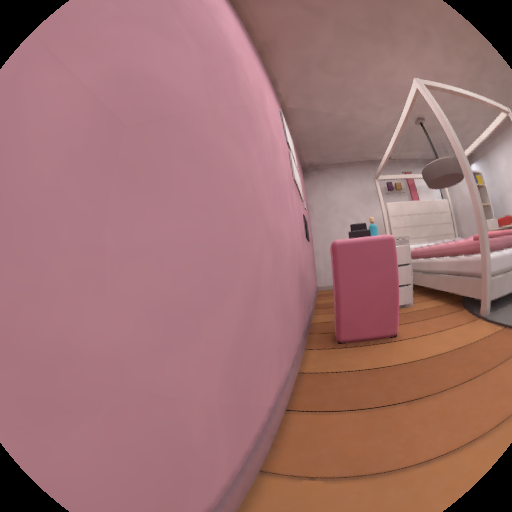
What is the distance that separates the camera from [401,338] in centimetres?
88.6

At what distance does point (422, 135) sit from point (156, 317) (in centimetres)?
445.2

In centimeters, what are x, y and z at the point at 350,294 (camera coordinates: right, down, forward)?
(57.6, 23.5, 105.0)

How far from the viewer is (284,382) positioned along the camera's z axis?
0.606 m

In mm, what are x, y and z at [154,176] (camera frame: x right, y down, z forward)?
(-113, -88, 178)

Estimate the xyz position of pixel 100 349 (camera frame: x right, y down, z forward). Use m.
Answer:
(-0.122, 0.073, 0.102)

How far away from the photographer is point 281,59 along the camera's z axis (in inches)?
49.29

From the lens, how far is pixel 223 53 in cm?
37.0

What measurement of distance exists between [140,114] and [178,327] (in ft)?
0.825

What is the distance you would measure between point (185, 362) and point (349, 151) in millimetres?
4168

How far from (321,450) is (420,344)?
87.1 cm

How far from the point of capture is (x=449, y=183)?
5.520 ft

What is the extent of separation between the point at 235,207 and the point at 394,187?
433.3 centimetres

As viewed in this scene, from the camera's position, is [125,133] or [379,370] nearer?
[125,133]

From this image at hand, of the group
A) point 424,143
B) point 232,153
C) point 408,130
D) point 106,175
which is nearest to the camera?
point 106,175

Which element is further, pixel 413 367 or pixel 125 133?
pixel 413 367

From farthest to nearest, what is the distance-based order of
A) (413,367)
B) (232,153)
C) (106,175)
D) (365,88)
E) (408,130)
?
(408,130) > (365,88) > (413,367) > (232,153) > (106,175)

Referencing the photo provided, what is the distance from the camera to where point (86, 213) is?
4.15 inches

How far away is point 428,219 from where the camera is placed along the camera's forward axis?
250.3cm

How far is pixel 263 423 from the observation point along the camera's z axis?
14.92 inches

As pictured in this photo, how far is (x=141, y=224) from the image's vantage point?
0.532 ft

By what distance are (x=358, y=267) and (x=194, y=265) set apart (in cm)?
106.6
